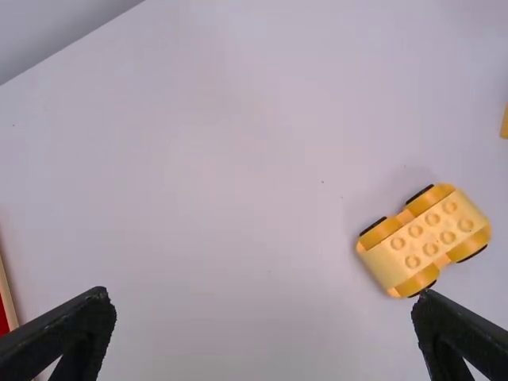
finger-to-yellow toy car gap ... 7 inches
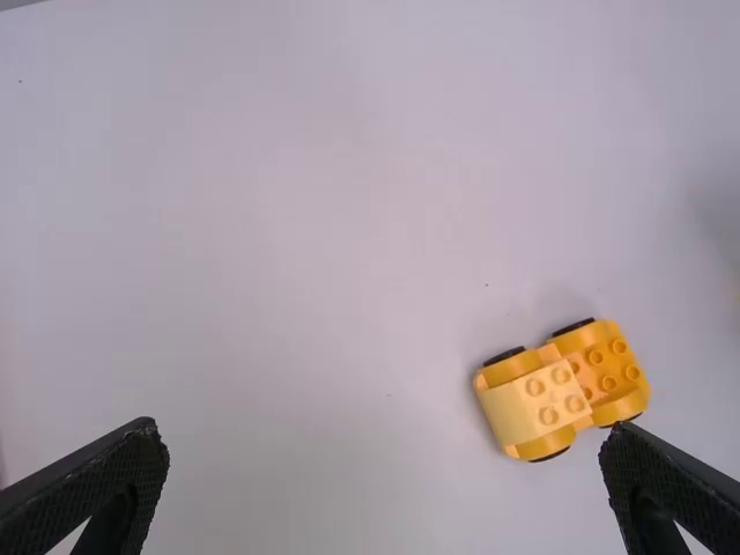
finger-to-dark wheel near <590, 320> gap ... 9 inches
